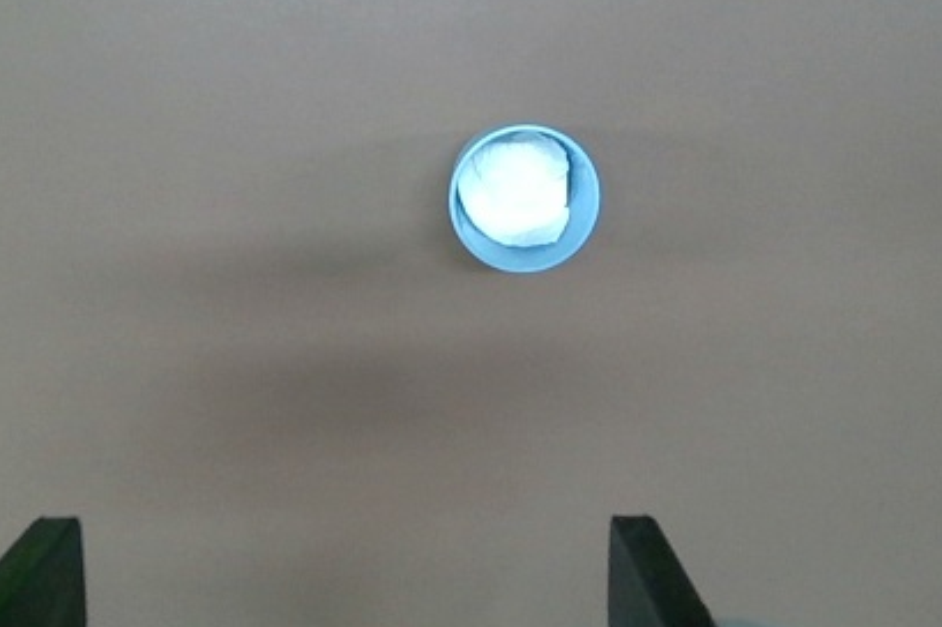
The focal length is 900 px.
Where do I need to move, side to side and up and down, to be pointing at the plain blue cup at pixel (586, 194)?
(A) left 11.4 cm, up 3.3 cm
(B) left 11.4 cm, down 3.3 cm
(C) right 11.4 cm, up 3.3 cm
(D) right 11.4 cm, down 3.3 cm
(C) right 11.4 cm, up 3.3 cm

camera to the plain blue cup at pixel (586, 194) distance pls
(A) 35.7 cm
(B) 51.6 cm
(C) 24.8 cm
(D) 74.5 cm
(B) 51.6 cm

